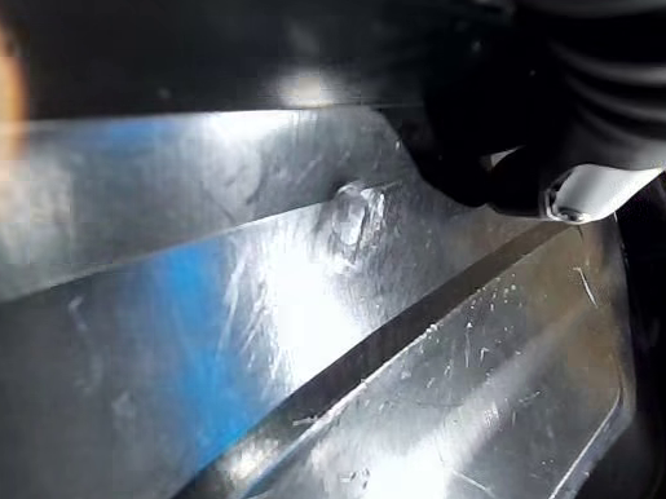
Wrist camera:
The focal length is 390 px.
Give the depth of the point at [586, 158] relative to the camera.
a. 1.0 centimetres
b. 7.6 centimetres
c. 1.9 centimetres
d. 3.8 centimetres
b
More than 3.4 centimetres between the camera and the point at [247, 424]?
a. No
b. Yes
b
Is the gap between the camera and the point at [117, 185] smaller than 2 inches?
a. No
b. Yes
a
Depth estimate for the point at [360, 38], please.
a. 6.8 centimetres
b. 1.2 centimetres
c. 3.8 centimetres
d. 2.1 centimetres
a
